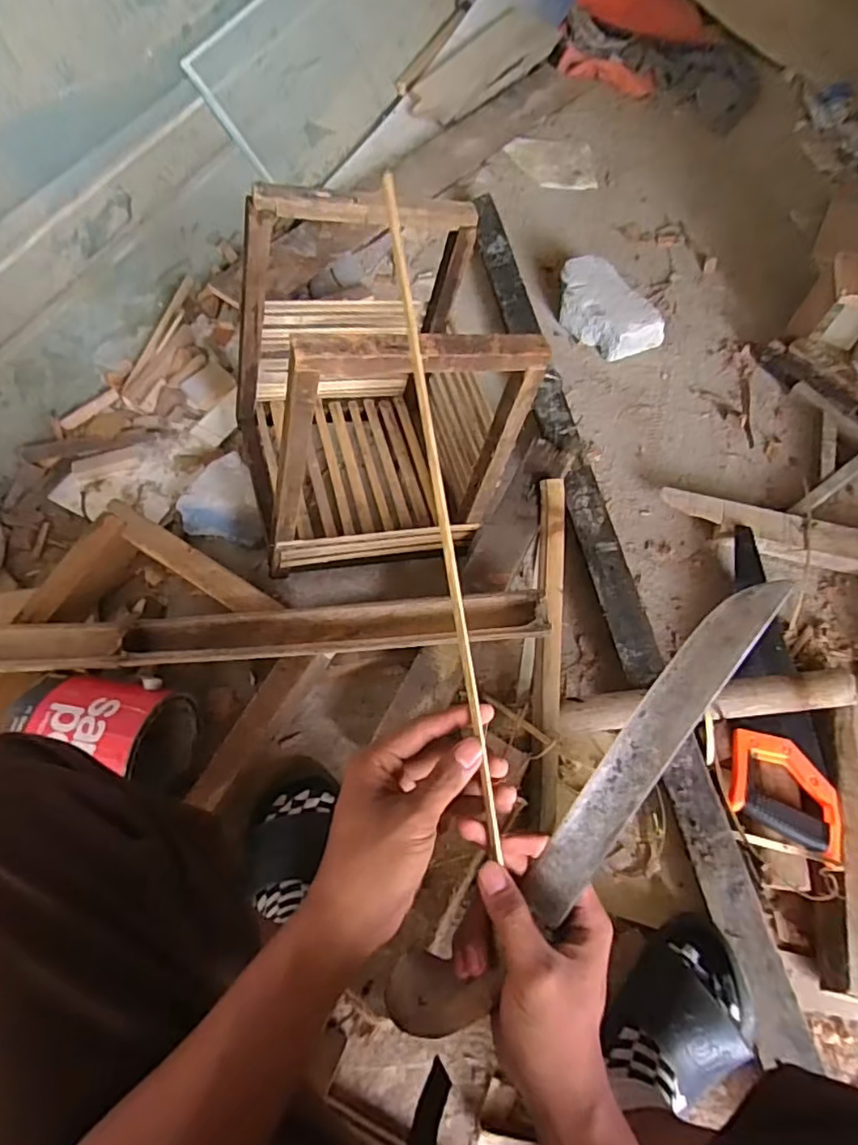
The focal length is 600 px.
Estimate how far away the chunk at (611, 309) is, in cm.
109.4
